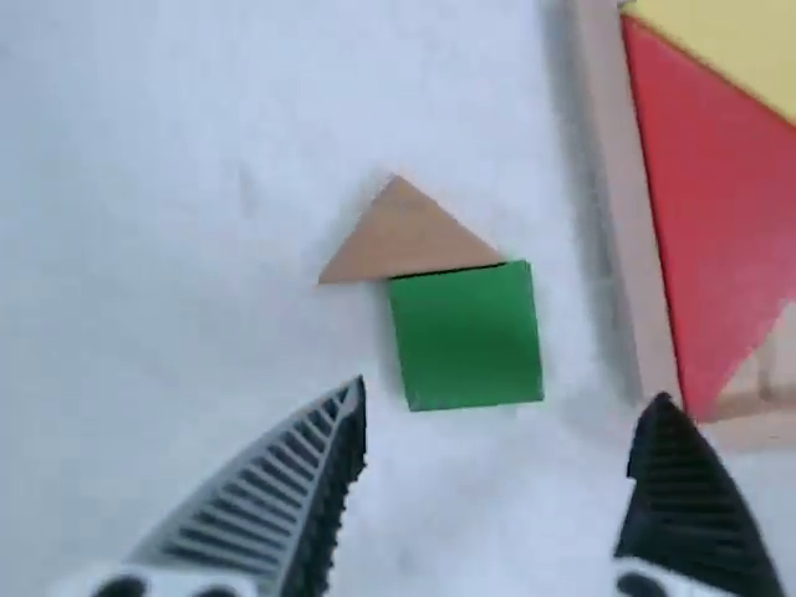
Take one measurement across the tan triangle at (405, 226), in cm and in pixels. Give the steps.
True size ≈ 2.5 cm
Edge pixels: (398, 176), (412, 274)
Size in the image = √((412 - 398)² + (274 - 176)²) = 99 px
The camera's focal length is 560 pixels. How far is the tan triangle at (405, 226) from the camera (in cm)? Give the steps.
Distance = focal length · true size / size in the image = 560 · 2.5 / 99 = 14.1 cm
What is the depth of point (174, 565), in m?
0.079
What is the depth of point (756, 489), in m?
0.152
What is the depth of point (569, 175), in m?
0.142
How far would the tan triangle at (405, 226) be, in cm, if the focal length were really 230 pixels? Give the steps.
Distance = focal length · true size / size in the image = 230 · 2.5 / 99 = 5.8 cm
